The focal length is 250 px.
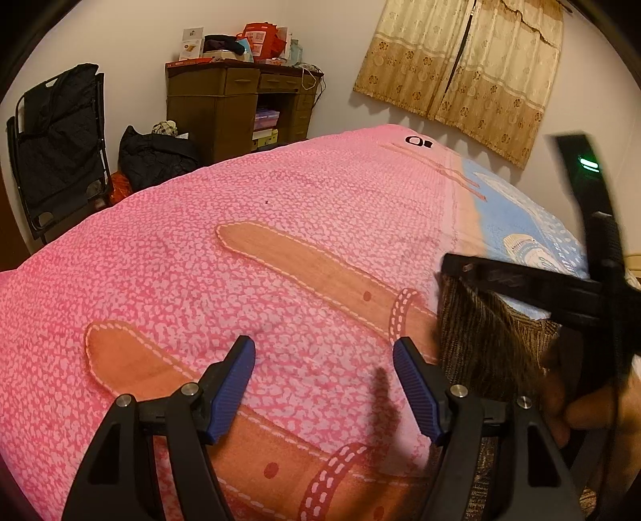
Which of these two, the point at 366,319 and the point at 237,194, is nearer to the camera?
the point at 366,319

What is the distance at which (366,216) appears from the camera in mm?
226

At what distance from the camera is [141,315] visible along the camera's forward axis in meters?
0.104

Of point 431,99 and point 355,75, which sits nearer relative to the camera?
point 431,99

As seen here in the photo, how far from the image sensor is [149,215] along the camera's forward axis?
0.166m

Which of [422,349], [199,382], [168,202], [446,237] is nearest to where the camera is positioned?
[199,382]

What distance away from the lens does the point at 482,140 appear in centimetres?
134.7

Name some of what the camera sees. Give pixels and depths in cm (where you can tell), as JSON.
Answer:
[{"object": "black bar", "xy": [444, 267]}, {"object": "black folding chair", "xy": [61, 143]}, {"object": "brown desk", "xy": [240, 103], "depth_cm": 109.5}, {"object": "black bag", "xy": [156, 156], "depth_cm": 101.5}, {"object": "brown knitted garment", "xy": [481, 340], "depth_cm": 14.6}]

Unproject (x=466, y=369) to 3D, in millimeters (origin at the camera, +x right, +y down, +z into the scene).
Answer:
(93, 60, 133)

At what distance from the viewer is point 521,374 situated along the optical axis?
12.8cm

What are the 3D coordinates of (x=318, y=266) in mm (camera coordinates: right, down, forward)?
(-3, -7, 164)

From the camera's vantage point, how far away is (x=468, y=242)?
0.843ft

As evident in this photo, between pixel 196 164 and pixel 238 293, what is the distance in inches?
54.66

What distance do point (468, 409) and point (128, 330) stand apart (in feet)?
0.500

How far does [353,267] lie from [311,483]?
13.6cm

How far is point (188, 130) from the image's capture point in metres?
1.150

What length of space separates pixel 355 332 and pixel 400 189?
238mm

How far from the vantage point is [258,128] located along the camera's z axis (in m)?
1.456
